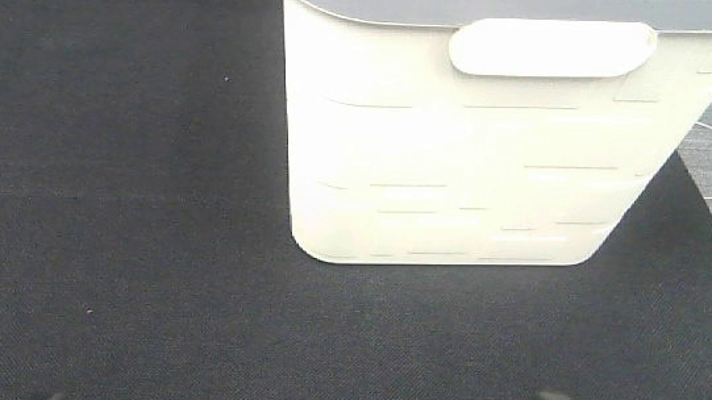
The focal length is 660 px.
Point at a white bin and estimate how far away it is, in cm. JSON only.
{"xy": [463, 134], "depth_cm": 33.9}
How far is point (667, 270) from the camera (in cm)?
46.3
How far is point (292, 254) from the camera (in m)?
0.45
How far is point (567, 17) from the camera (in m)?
0.28
